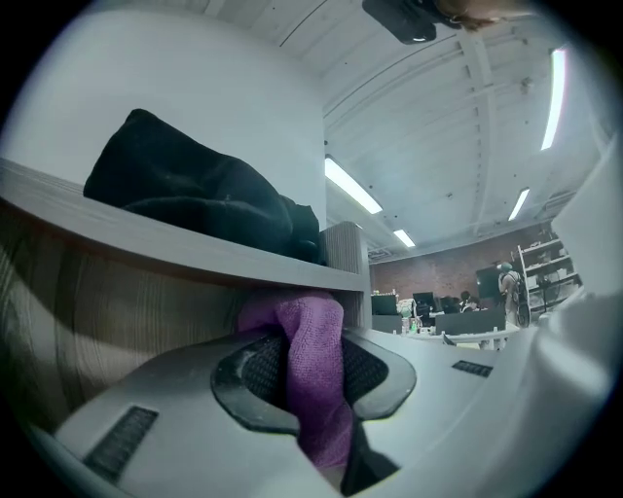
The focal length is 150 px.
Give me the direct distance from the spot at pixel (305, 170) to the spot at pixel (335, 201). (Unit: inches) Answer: 96.0 inches.
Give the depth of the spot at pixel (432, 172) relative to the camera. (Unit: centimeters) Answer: 166.2 centimeters.
